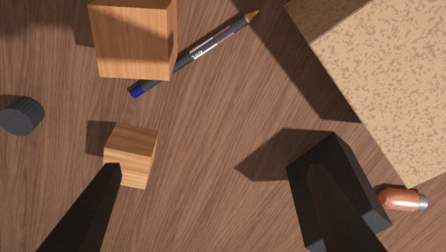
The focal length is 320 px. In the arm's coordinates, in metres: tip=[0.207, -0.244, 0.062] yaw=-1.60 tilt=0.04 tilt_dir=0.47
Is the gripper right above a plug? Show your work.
Plug: pixel (402, 199)
Going straight down, the gripper lands at: (219, 50)
Offset right in the picture ≈ 0.197 m
Offset up in the picture ≈ -0.152 m
Picture right, in the arm's axes = (cos(yaw), sin(yaw)) = (cos(-1.60), sin(-1.60)) = (-0.029, -1.000)
Picture up, in the arm's axes = (-sin(yaw), cos(yaw)) = (1.000, -0.029)
Move = offset right × picture right + offset up × picture up = 0.197 × (-0.029, -1.000) + (-0.152) × (1.000, -0.029) = (-0.158, -0.193) m
Target = tip + move = (0.207, -0.244) + (-0.158, -0.193) = (0.049, -0.437) m
Length of the move = √((-0.158)² + (-0.193)²) = 0.249 m
Lined up (within 0.02 m)? 0.249 ≥ 0.02, so no
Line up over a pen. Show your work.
Pen: pixel (199, 50)
Going straight down, the gripper lands at: (219, 50)
Offset right in the picture ≈ -0.017 m
Offset up in the picture ≈ 0.003 m
Picture right, in the arm's axes = (cos(yaw), sin(yaw)) = (cos(-1.60), sin(-1.60)) = (-0.029, -1.000)
Picture up, in the arm's axes = (-sin(yaw), cos(yaw)) = (1.000, -0.029)
Move = offset right × picture right + offset up × picture up = -0.017 × (-0.029, -1.000) + 0.003 × (1.000, -0.029) = (0.003, 0.017) m
Target = tip + move = (0.207, -0.244) + (0.003, 0.017) = (0.210, -0.227) m
Length of the move = √(0.003² + 0.017²) = 0.017 m
Lined up before moving (within 0.02 m)? 0.017 < 0.02, so yes
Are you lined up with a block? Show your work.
Block: pixel (135, 37)
Going straight down, the gripper lands at: (219, 50)
Offset right in the picture ≈ -0.057 m
Offset up in the picture ≈ 0.025 m
Picture right, in the arm's axes = (cos(yaw), sin(yaw)) = (cos(-1.60), sin(-1.60)) = (-0.029, -1.000)
Picture up, in the arm's axes = (-sin(yaw), cos(yaw)) = (1.000, -0.029)
Move = offset right × picture right + offset up × picture up = -0.057 × (-0.029, -1.000) + 0.025 × (1.000, -0.029) = (0.027, 0.056) m
Target = tip + move = (0.207, -0.244) + (0.027, 0.056) = (0.234, -0.188) m
Length of the move = √(0.027² + 0.056²) = 0.062 m
Lined up (within 0.02 m)? 0.062 ≥ 0.02, so no
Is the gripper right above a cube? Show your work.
Cube: pixel (131, 152)
Going straight down, the gripper lands at: (219, 50)
Offset right in the picture ≈ -0.076 m
Offset up in the picture ≈ -0.080 m
Picture right, in the arm's axes = (cos(yaw), sin(yaw)) = (cos(-1.60), sin(-1.60)) = (-0.029, -1.000)
Picture up, in the arm's axes = (-sin(yaw), cos(yaw)) = (1.000, -0.029)
Move = offset right × picture right + offset up × picture up = -0.076 × (-0.029, -1.000) + (-0.080) × (1.000, -0.029) = (-0.078, 0.078) m
Target = tip + move = (0.207, -0.244) + (-0.078, 0.078) = (0.129, -0.166) m
Length of the move = √((-0.078)² + 0.078²) = 0.110 m
Lined up (within 0.02 m)? 0.110 ≥ 0.02, so no
